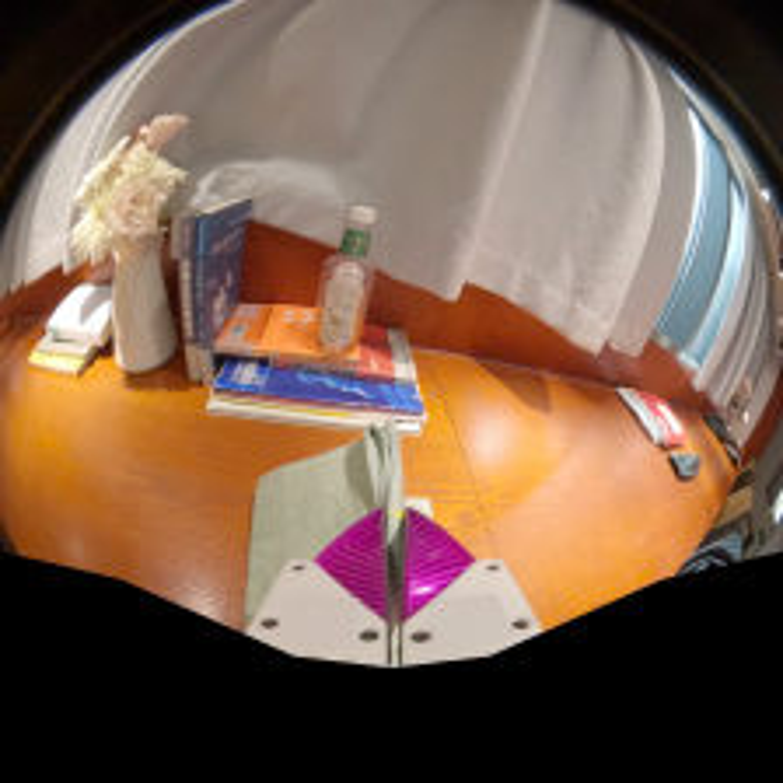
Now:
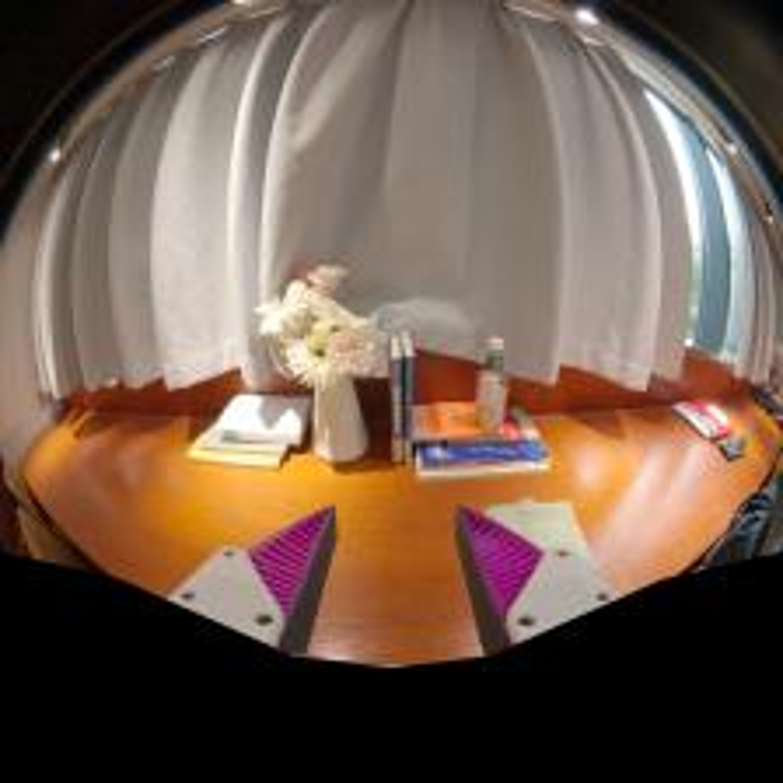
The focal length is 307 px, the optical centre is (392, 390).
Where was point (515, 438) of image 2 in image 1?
[376, 373]
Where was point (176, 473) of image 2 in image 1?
[19, 382]
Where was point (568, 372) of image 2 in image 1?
[483, 297]
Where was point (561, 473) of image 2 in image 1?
[438, 442]
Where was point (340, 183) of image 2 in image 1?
[234, 42]
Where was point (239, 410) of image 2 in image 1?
[71, 303]
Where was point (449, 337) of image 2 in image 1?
[307, 210]
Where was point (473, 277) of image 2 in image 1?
[365, 138]
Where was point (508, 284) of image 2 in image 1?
[411, 146]
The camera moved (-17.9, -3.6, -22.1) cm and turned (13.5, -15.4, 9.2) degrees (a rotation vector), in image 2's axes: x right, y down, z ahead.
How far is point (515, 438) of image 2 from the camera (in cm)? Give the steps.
Same point in image 1: (376, 373)
Lens distortion: too large to triangulate
Depth ≈ 64.5 cm
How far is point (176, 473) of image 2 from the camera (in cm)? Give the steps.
Same point in image 1: (19, 382)
Lens distortion: too large to triangulate
Depth ≈ 59.1 cm
